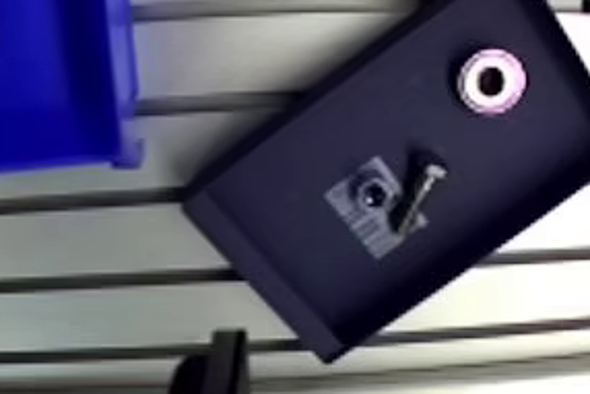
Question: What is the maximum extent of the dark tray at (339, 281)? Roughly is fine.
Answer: Estimated 21 cm.

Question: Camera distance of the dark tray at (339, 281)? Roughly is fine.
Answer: Estimated at 45 cm.

